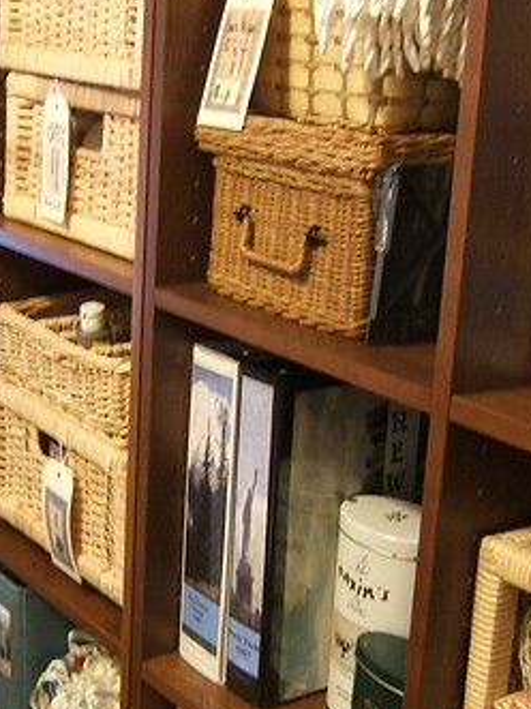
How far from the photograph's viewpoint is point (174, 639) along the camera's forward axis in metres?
1.41

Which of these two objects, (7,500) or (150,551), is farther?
(7,500)

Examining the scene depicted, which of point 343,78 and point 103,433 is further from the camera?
point 103,433

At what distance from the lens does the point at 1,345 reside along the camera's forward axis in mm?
1662

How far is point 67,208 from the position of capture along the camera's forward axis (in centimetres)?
149

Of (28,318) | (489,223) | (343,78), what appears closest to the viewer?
(489,223)

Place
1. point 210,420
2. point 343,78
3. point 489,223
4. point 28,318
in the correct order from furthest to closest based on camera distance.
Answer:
point 28,318
point 210,420
point 343,78
point 489,223

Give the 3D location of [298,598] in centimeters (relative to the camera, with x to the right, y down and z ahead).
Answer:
(3, 25, 130)

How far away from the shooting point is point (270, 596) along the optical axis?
4.16 ft

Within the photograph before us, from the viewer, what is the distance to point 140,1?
1316mm

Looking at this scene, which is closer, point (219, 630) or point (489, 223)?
point (489, 223)

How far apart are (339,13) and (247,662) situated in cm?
66

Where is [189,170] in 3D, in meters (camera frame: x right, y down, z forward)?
(-0.08, -0.19, 1.28)

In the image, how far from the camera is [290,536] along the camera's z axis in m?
1.26

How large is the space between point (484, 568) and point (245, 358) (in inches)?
14.5

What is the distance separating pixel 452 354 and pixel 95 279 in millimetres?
558

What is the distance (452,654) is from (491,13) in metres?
0.51

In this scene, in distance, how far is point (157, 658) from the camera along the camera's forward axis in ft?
4.61

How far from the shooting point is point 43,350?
155cm

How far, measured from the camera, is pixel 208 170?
4.26ft

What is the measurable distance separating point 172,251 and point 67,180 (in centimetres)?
25

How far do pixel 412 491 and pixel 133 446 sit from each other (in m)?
0.30

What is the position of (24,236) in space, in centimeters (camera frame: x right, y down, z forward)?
(-29, -14, 151)
